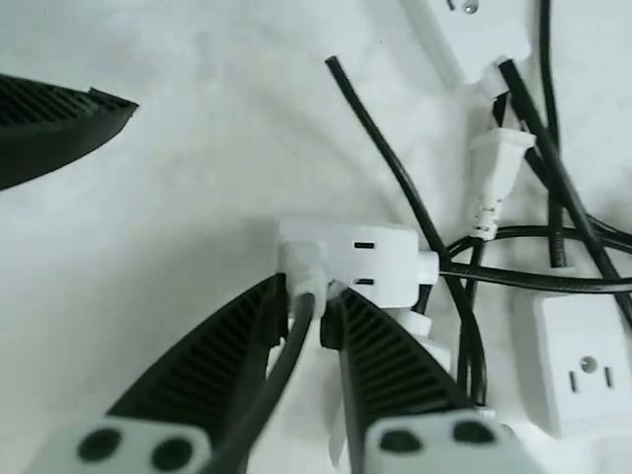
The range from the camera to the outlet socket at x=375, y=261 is 149 millimeters.
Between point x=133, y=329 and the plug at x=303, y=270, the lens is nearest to the plug at x=303, y=270.
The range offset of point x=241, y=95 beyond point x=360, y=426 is 87 millimeters.
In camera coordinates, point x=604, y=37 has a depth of 177 millimeters.
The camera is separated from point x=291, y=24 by 173 millimeters.
